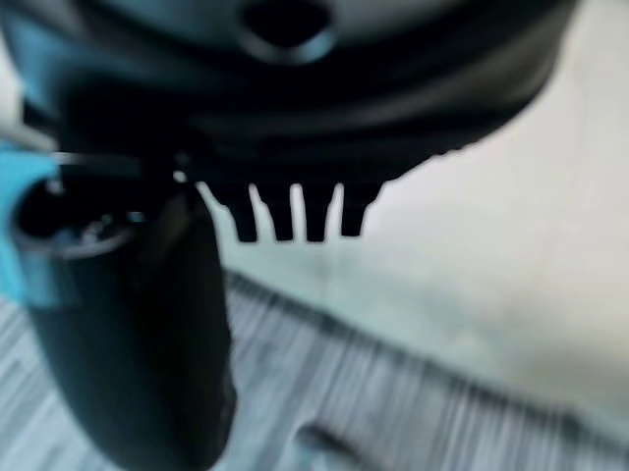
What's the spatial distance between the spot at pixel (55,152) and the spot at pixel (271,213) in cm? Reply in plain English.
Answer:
Measured in 3D, the distance from the spot at pixel (55,152) to the spot at pixel (271,213) is 6.0 cm.
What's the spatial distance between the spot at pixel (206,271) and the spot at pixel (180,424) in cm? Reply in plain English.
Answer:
Measured in 3D, the distance from the spot at pixel (206,271) to the spot at pixel (180,424) is 3.9 cm.
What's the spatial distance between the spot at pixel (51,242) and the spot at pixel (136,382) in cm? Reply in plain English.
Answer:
Measured in 3D, the distance from the spot at pixel (51,242) to the spot at pixel (136,382) is 3.3 cm.
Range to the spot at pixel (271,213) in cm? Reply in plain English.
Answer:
In this image, the depth of the spot at pixel (271,213) is roughly 10.5 cm.
